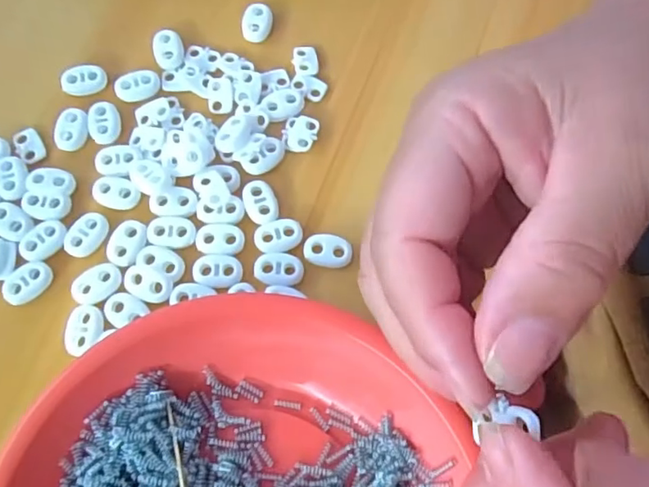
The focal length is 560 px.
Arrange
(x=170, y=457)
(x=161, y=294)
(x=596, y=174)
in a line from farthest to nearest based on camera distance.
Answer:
1. (x=161, y=294)
2. (x=170, y=457)
3. (x=596, y=174)

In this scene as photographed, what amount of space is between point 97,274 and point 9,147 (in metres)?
0.082

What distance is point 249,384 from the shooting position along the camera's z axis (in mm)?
246

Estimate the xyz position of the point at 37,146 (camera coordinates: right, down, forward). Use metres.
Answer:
(-0.143, -0.048, 0.280)

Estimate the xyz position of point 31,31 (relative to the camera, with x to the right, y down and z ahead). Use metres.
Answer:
(-0.164, -0.118, 0.314)

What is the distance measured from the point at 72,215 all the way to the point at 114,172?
28mm

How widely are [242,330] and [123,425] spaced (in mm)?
60

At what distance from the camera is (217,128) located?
0.919ft

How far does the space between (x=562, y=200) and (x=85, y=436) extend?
0.658ft

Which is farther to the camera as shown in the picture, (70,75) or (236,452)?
(70,75)

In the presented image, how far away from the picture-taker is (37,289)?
0.838ft

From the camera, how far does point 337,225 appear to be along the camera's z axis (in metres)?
0.267

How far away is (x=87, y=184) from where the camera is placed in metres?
0.273

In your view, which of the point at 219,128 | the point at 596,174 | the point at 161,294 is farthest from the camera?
the point at 219,128

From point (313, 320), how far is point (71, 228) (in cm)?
12.3

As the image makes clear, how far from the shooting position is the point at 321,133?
0.922 ft

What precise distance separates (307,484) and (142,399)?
7.6cm

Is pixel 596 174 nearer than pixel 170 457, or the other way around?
pixel 596 174

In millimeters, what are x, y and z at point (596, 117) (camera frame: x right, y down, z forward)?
(61, -28, 126)

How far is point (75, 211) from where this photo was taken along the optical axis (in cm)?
27.0

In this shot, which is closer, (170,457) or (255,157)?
(170,457)

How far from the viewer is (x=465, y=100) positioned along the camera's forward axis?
0.425 feet

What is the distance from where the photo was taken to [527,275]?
11.8 centimetres
